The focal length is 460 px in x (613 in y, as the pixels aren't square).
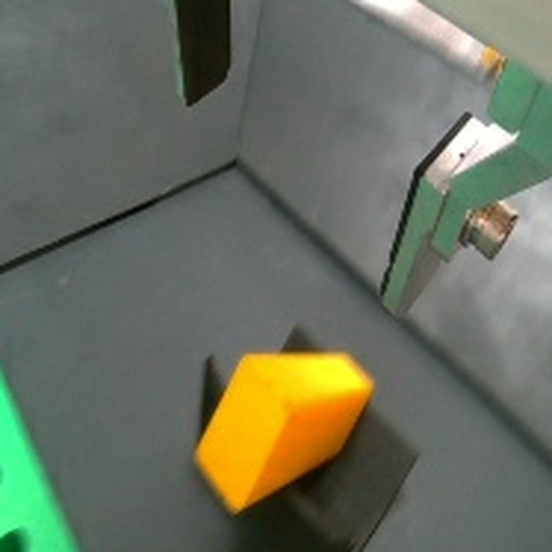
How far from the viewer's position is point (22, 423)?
32.6 cm

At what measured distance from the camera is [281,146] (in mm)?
548

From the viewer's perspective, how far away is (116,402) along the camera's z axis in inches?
13.84

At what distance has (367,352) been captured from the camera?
0.435 meters

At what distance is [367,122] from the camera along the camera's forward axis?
0.514 meters

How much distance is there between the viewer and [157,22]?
50.1 centimetres

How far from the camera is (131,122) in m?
0.478

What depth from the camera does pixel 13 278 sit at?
401 millimetres

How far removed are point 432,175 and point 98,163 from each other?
41.5 centimetres

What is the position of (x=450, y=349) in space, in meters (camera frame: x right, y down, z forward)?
(0.164, 0.052, 0.440)

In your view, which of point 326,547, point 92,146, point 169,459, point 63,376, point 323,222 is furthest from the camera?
point 323,222

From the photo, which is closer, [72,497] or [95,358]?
[72,497]

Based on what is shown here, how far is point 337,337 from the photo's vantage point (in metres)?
0.439

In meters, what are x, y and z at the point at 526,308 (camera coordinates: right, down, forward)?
(0.228, 0.022, 0.425)

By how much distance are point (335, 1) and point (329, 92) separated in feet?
0.305

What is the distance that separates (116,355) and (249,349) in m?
0.112

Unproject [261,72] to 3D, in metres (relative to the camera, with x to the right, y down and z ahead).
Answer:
(-0.019, -0.193, 0.578)

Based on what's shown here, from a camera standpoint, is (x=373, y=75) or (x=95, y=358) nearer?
(x=95, y=358)

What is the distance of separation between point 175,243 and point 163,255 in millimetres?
20

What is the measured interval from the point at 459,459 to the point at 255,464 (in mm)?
236

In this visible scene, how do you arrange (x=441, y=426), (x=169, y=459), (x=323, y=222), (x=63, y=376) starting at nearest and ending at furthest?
(x=169, y=459) < (x=63, y=376) < (x=441, y=426) < (x=323, y=222)

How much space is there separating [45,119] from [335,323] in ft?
1.015
